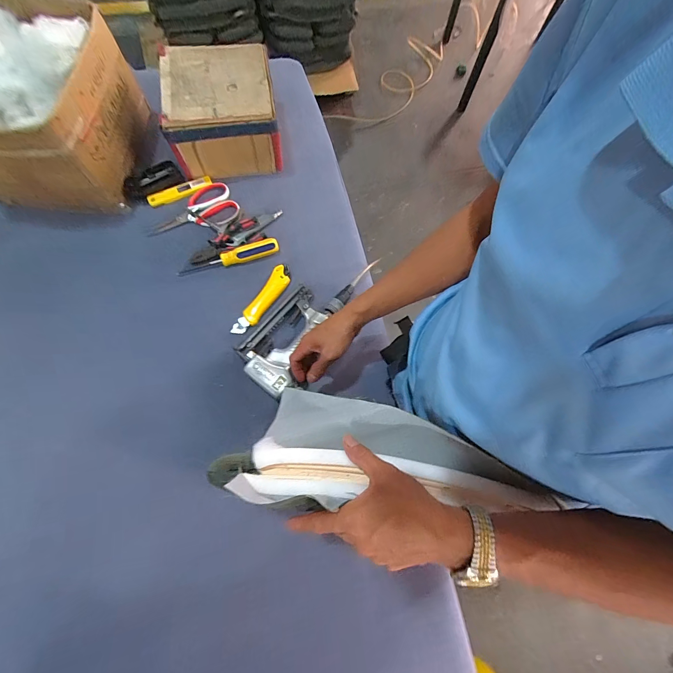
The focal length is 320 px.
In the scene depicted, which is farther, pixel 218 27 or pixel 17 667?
pixel 218 27

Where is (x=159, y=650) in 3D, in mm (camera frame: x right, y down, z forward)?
(-238, 421, 425)

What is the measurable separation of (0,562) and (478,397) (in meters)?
0.74

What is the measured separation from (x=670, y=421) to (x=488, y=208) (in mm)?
284

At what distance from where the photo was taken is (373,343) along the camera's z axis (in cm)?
60.6

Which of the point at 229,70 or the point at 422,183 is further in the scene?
the point at 422,183

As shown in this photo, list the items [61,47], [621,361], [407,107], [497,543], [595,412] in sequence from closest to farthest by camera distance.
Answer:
[621,361], [595,412], [497,543], [61,47], [407,107]

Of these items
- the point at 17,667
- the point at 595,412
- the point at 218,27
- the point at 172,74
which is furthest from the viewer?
the point at 218,27

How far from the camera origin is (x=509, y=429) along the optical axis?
287 mm

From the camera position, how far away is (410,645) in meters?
0.47

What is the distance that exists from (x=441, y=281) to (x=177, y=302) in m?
0.48

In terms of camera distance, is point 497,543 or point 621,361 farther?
point 497,543

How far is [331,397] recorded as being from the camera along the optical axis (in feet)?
1.30

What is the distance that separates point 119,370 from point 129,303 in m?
0.13

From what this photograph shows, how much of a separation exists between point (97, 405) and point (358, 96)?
1.95 metres

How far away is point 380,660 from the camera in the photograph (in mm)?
455

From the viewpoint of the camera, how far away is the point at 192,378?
0.56 m

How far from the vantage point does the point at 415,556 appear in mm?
282

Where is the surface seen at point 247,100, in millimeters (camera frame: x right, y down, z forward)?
(-171, -451, 605)

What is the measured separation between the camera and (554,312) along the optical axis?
21.3 cm

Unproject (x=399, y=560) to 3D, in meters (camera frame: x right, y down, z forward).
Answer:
(0.058, 0.207, 0.292)

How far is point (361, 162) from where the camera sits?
1.66 m

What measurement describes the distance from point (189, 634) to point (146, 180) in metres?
0.81
